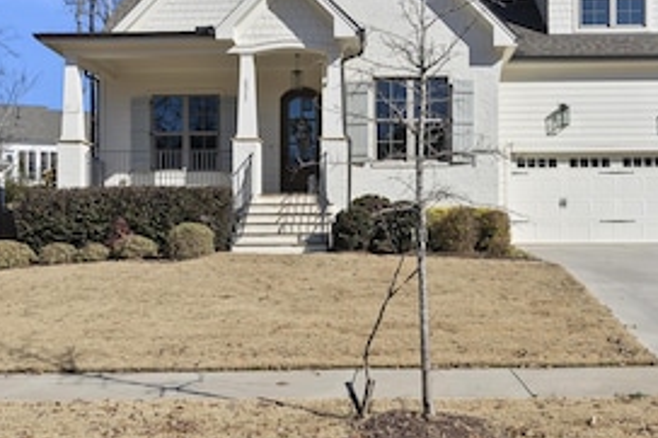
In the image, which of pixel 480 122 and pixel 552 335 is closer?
pixel 552 335

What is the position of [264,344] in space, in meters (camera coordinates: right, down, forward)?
(-0.74, 1.46, 10.27)

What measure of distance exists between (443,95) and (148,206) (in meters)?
6.89

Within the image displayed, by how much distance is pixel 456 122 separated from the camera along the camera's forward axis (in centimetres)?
1935

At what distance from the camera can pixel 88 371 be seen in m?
9.46

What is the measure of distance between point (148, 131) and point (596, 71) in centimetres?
1085

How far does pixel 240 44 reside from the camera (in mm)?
18928

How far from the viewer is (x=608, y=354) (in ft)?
31.4

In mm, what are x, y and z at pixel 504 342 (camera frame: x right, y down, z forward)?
(2027, 1425, 10155)

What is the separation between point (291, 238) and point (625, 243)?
27.3ft

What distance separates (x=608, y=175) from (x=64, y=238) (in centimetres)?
1261

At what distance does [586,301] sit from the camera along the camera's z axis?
12.3 meters

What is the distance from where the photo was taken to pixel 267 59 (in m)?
20.5

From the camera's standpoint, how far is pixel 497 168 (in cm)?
1962

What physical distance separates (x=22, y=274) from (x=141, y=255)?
7.49 feet

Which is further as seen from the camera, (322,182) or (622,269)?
(322,182)

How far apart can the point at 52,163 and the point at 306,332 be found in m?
51.2

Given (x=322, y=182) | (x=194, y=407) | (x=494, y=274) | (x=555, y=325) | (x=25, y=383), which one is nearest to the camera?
(x=194, y=407)

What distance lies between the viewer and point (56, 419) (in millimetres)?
7221

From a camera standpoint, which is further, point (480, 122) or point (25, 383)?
point (480, 122)

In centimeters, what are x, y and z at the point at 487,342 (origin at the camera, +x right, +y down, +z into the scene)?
(183, 143, 1017)

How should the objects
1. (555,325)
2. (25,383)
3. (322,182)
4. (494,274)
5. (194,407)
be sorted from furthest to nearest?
(322,182)
(494,274)
(555,325)
(25,383)
(194,407)

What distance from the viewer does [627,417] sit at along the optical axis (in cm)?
688
